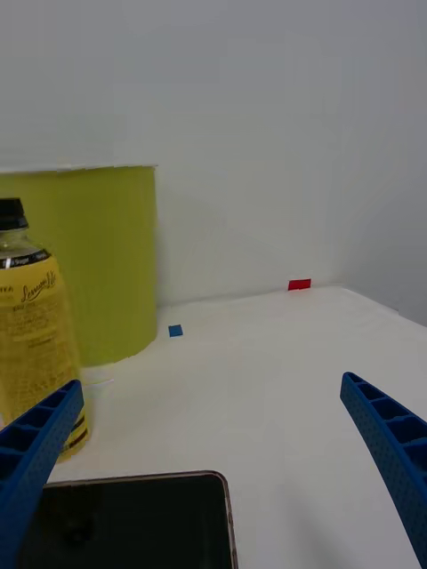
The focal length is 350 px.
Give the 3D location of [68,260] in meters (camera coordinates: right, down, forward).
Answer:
(-0.154, -0.027, 0.374)

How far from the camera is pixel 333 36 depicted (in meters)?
0.524

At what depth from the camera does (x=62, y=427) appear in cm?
12.1

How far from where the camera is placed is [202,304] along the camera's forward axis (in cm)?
60.2

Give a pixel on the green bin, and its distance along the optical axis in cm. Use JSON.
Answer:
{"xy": [98, 258], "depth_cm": 38.5}

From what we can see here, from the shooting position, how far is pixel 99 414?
0.335 meters

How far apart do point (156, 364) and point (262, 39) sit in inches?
19.23

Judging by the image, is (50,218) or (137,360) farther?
(137,360)

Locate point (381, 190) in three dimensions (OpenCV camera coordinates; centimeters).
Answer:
(30.1, -16.9, 61.8)

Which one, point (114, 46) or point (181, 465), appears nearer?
point (181, 465)

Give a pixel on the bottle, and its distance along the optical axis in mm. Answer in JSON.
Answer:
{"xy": [34, 342], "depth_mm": 243}

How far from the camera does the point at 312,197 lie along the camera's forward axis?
23.70 inches

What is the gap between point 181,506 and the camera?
195 mm

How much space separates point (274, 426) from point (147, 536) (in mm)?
157

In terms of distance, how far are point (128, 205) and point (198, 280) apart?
248 millimetres

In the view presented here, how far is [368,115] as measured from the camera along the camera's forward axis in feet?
1.871

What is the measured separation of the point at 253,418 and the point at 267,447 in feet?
0.122

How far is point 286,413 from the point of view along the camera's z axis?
1.060 feet

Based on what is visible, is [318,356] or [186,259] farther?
[186,259]
